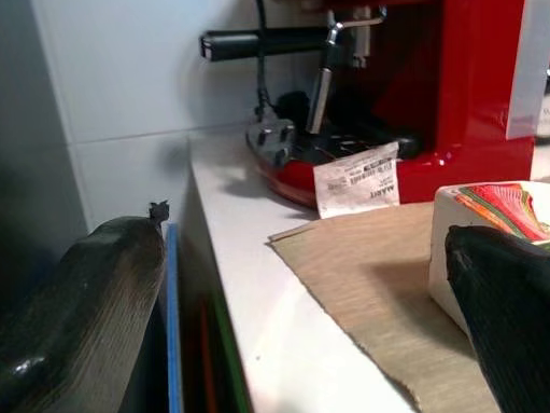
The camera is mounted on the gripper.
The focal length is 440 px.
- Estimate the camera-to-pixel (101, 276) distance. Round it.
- 7cm.
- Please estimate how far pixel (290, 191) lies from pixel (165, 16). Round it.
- 27cm.
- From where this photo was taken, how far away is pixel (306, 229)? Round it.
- 36cm.
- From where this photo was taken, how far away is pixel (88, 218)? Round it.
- 56cm.
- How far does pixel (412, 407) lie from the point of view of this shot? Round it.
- 20cm.
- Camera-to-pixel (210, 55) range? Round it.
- 39cm.
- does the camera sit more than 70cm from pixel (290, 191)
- Nope.
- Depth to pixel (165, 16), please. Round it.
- 50cm.
